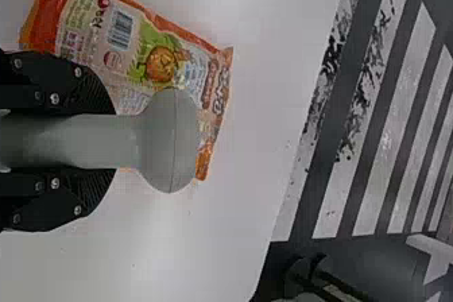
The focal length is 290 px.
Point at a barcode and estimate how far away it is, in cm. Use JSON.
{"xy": [120, 31], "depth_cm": 24.8}
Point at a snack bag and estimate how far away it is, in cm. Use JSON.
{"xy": [88, 26], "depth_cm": 23.6}
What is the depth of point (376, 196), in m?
2.896
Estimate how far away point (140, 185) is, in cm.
36.0
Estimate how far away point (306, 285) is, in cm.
204.9
